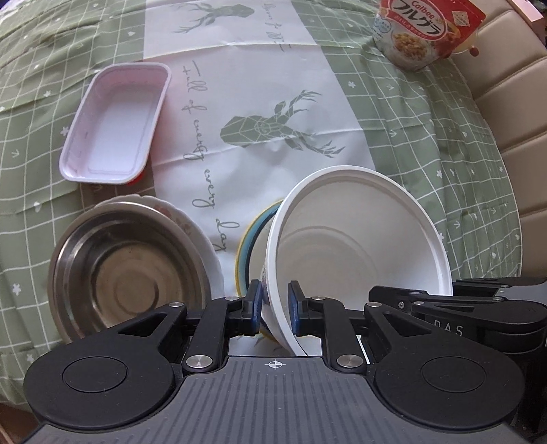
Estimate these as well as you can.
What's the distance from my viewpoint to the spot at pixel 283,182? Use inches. about 12.3 in
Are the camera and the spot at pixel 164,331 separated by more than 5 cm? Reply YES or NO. YES
